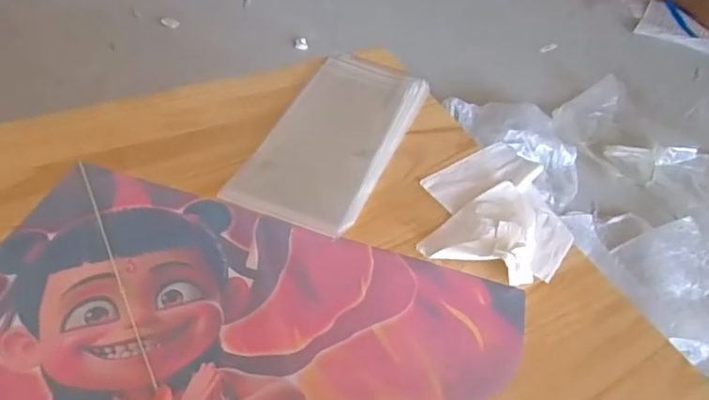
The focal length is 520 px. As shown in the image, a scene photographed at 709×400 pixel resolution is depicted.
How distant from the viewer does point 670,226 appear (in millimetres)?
1307

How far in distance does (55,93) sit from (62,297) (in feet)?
3.81

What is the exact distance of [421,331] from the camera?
0.52 m

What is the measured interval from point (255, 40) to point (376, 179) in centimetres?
119.5

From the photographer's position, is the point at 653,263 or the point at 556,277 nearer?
the point at 556,277

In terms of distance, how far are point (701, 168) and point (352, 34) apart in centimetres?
112.5

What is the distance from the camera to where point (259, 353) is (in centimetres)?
48.4

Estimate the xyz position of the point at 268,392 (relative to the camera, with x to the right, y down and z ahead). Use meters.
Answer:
(-0.076, 0.169, 0.462)

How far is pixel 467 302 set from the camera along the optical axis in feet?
1.81

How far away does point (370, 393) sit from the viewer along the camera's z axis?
0.47m

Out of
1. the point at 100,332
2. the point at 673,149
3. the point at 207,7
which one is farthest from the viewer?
the point at 207,7

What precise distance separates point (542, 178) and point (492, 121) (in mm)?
213

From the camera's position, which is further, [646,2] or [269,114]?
[646,2]

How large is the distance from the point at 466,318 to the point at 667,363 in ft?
0.67

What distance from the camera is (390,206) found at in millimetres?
623

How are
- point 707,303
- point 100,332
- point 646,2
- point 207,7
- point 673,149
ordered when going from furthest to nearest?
1. point 646,2
2. point 207,7
3. point 673,149
4. point 707,303
5. point 100,332

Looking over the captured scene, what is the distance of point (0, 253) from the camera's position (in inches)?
20.17

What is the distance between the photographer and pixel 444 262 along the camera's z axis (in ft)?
1.90

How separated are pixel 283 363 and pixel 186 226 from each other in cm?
19.0

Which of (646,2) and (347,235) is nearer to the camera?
(347,235)

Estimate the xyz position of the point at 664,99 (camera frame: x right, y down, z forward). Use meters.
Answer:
(0.889, -0.289, 1.505)

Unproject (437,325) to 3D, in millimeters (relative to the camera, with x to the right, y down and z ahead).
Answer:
(83, 126, 527)

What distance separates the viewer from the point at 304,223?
58.5 centimetres
